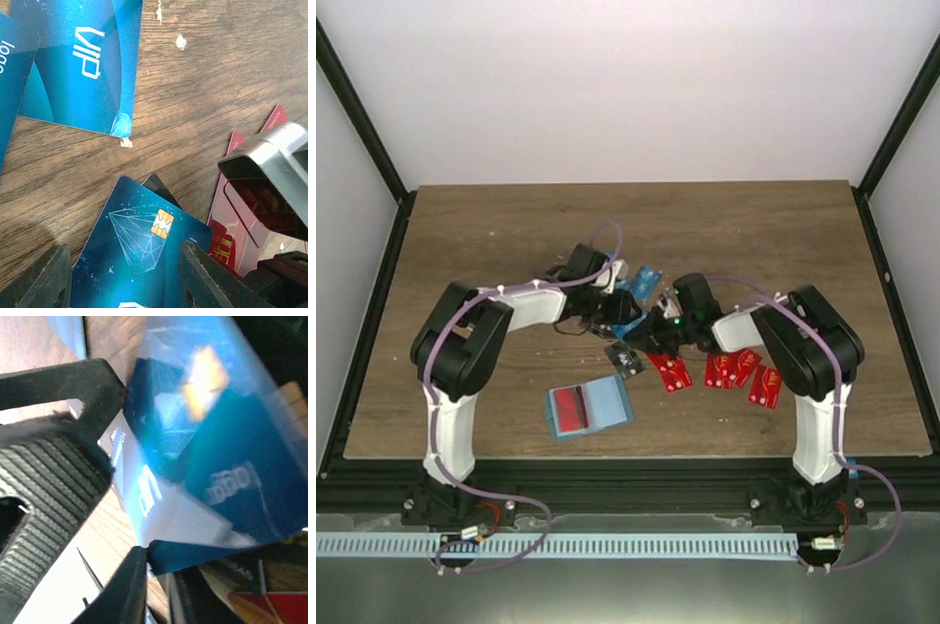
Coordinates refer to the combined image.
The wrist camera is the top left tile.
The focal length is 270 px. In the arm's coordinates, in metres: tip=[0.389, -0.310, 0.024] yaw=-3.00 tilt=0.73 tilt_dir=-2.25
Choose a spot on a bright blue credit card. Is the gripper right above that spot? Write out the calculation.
Bright blue credit card: at (137, 232)
Where the gripper would land: (110, 253)
Offset right in the picture ≈ 0.013 m
Offset up in the picture ≈ 0.006 m
Picture right, in the arm's axes = (cos(yaw), sin(yaw)) = (cos(-3.00), sin(-3.00)) = (-0.990, -0.141)
Picture up, in the arm's axes = (-sin(yaw), cos(yaw)) = (0.141, -0.990)
Move = offset right × picture right + offset up × picture up = 0.013 × (-0.990, -0.141) + 0.006 × (0.141, -0.990) = (-0.012, -0.008) m
Goal = tip + move = (0.389, -0.310) + (-0.012, -0.008) = (0.377, -0.318) m
Distance to move = √((-0.012)² + (-0.008)²) = 0.014 m
Lined up (within 0.02 m)? 0.014 < 0.02, so yes
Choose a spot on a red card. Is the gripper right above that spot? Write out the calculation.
Red card: at (234, 229)
Where the gripper would land: (110, 253)
Offset right in the picture ≈ 0.085 m
Offset up in the picture ≈ -0.002 m
Picture right, in the arm's axes = (cos(yaw), sin(yaw)) = (cos(-3.00), sin(-3.00)) = (-0.990, -0.141)
Picture up, in the arm's axes = (-sin(yaw), cos(yaw)) = (0.141, -0.990)
Move = offset right × picture right + offset up × picture up = 0.085 × (-0.990, -0.141) + (-0.002) × (0.141, -0.990) = (-0.084, -0.010) m
Goal = tip + move = (0.389, -0.310) + (-0.084, -0.010) = (0.305, -0.320) m
Distance to move = √((-0.084)² + (-0.010)²) = 0.085 m
Lined up (within 0.02 m)? 0.085 ≥ 0.02, so no
